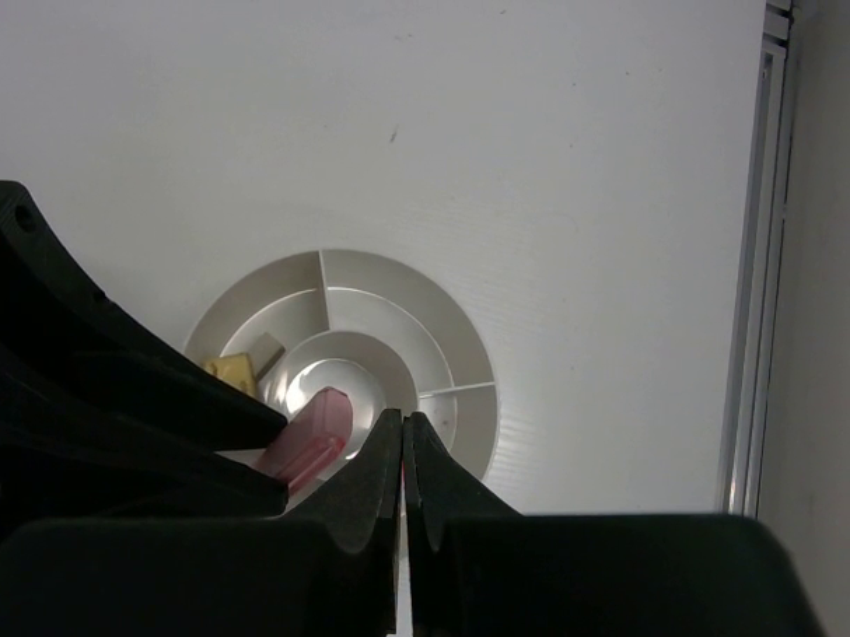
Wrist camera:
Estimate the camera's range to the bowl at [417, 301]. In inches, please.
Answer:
10.5 inches.
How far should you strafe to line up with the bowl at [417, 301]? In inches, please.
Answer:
0.3 inches right.
